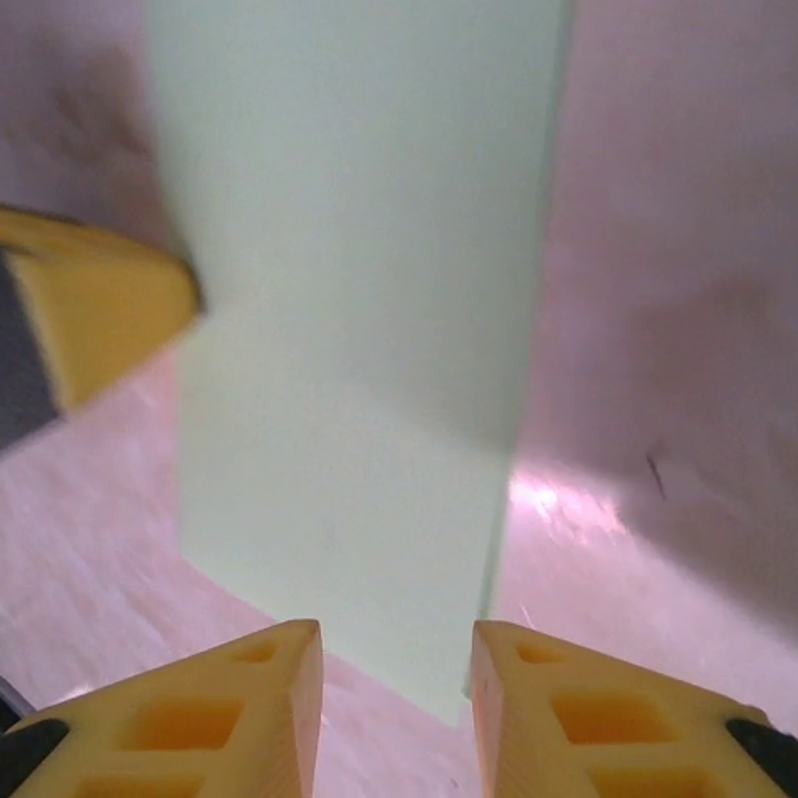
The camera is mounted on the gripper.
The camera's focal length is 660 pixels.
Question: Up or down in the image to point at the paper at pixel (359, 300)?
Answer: up

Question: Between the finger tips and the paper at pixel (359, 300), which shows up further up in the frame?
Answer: the paper at pixel (359, 300)

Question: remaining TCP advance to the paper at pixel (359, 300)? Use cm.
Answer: 5.5

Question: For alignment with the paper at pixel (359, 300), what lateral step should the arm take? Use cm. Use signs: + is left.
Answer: 0.7

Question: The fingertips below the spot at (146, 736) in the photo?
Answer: no

